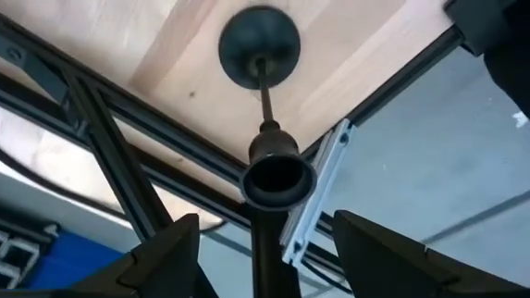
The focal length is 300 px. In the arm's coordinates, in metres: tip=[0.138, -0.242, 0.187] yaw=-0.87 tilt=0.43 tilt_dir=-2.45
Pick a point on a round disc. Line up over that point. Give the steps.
Round disc: at (259, 36)
Going straight down, the gripper lands at: (259, 149)
Offset right in the image: about 0.008 m
Offset up in the image: about -0.004 m
Image right, in the arm's axes = (cos(yaw), sin(yaw)) = (cos(-0.87), sin(-0.87)) = (0.645, -0.764)
Image up, in the arm's axes = (-sin(yaw), cos(yaw)) = (0.764, 0.645)
Move = offset right * image right + offset up * image up = 0.008 * (0.645, -0.764) + (-0.004) * (0.764, 0.645) = (0.002, -0.009) m
New position = tip + move = (0.138, -0.242) + (0.002, -0.009) = (0.140, -0.251) m
Length of the move = sqrt(0.002^2 + (-0.009)^2) = 0.009 m
Lined up before the move (within 0.02 m)? 0.009 < 0.02, so yes
